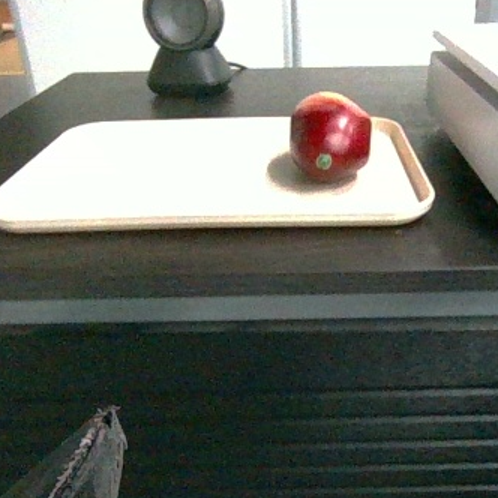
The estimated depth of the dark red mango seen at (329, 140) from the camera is 42.2cm.
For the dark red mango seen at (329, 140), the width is 5.9cm.
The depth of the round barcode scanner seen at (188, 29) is 68.9cm.
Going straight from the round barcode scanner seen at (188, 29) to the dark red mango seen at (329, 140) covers 36.5cm.
